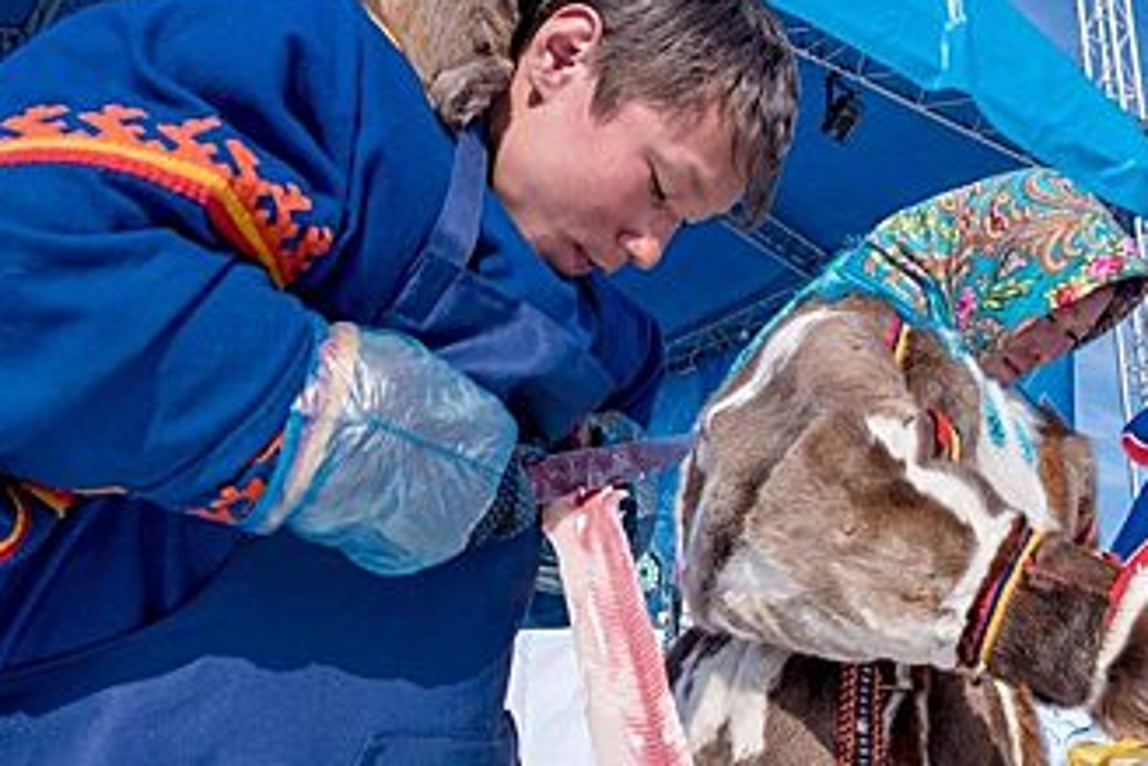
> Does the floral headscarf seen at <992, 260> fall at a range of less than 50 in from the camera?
no
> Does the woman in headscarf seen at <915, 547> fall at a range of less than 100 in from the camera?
yes
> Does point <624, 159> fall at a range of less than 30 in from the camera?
no
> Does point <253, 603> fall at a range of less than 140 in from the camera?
yes
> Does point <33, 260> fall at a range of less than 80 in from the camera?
yes
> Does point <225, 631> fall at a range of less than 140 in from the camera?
yes
